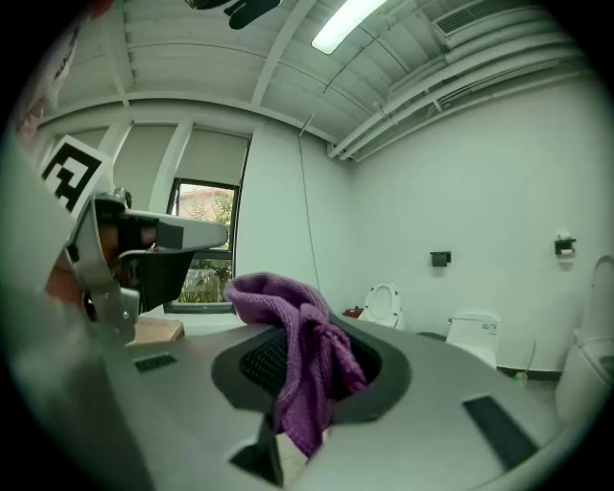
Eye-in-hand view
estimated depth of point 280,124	5 feet
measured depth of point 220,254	5 feet
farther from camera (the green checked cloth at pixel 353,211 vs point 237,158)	Not found
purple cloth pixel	299,331
